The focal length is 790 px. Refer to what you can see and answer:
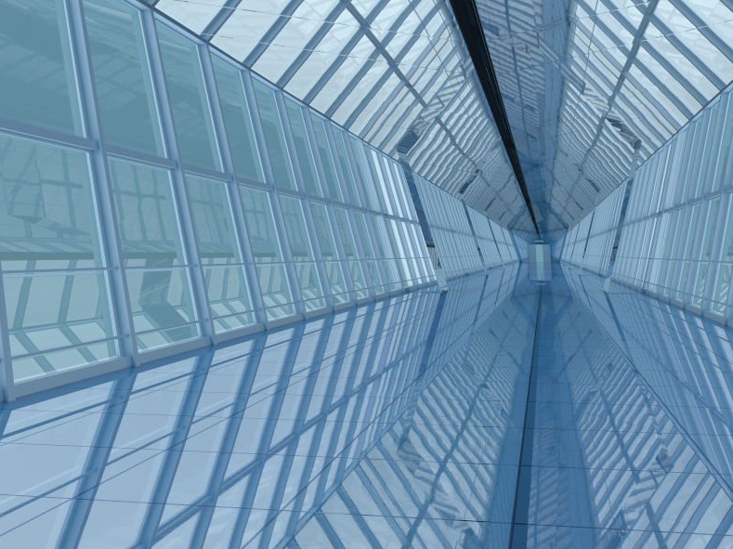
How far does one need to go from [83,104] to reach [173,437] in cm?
481

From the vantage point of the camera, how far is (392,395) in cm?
697

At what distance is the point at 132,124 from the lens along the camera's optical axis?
36.9 m

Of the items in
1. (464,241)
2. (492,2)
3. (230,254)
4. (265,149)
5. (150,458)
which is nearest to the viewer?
(150,458)

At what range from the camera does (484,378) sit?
7.81 meters

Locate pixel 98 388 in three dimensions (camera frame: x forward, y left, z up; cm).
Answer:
(739, 224, -88)

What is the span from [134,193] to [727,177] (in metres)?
26.7

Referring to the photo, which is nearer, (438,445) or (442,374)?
(438,445)

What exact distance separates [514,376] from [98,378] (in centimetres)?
379

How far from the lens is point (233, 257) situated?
30961 millimetres

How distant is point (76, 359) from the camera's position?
3742 centimetres

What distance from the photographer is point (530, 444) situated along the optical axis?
5.23 metres

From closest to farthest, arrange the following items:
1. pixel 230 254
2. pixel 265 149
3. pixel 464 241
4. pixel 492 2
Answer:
pixel 492 2 < pixel 265 149 < pixel 230 254 < pixel 464 241

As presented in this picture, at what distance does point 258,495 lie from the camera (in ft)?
14.0

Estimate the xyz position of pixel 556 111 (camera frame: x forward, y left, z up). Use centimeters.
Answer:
(1521, -373, 304)

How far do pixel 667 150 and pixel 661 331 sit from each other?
12.6m

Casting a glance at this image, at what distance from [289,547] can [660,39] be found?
31.3ft

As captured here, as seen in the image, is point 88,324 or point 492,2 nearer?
point 492,2

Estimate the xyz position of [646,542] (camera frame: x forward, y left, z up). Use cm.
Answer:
(357, -110, -99)

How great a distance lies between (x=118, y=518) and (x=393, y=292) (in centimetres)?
1925

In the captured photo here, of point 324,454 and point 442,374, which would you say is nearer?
point 324,454

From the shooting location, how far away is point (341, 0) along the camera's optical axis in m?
8.43

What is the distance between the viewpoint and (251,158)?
32.5m
